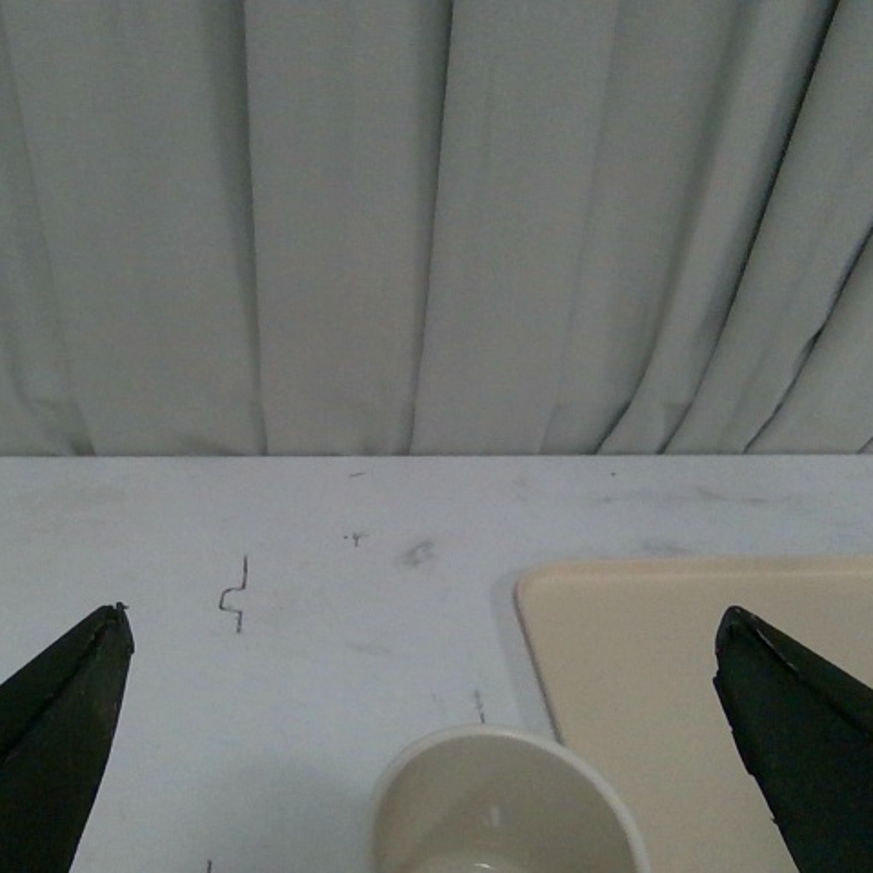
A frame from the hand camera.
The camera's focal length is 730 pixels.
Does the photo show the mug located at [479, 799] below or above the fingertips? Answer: Below.
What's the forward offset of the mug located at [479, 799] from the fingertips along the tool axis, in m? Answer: About 0.109m.
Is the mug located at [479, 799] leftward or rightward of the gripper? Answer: Right!
